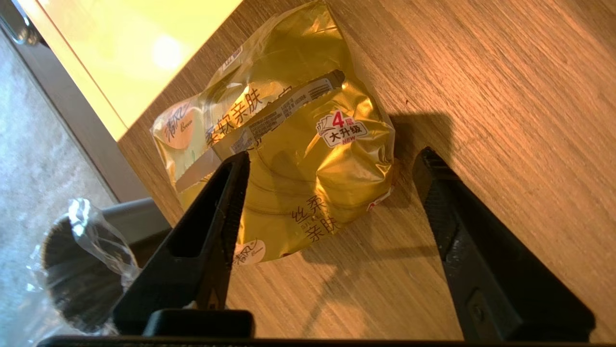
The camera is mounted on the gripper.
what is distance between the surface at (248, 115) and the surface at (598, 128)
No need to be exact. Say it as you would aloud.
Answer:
eight inches
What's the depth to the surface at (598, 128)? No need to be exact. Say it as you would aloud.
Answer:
seven inches
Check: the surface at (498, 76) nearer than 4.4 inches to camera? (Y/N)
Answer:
N
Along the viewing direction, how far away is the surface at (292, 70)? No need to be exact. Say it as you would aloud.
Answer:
six inches
